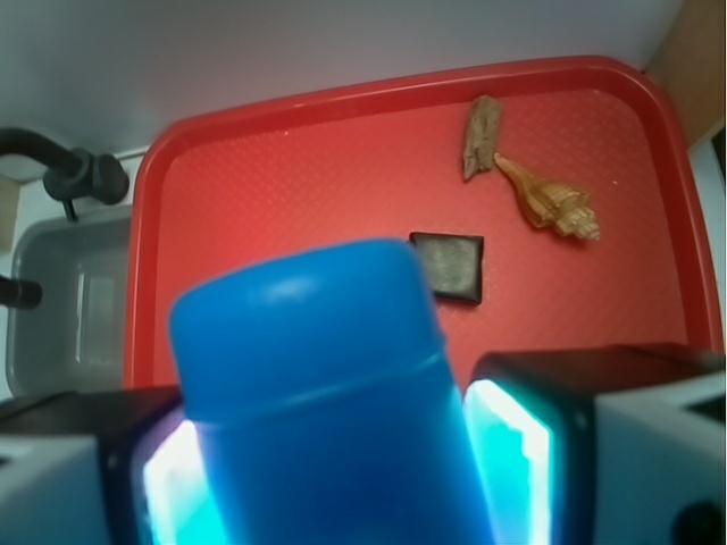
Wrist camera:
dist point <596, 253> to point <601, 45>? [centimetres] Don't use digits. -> fifteen centimetres
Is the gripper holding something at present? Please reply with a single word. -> Yes
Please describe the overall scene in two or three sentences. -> A gripper holds a blue object in the foreground, above a red tray with raised edges. On the tray lie a seashell, a rough brown piece that resembles wood or bark, and a dark square object. A grey basin with a dark tap-like fixture stands to the left of the tray.
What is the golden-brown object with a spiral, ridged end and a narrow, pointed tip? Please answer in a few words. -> A spiral seashell.
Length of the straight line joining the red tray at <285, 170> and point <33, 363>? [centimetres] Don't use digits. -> thirty centimetres
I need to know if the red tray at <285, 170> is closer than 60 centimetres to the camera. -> yes
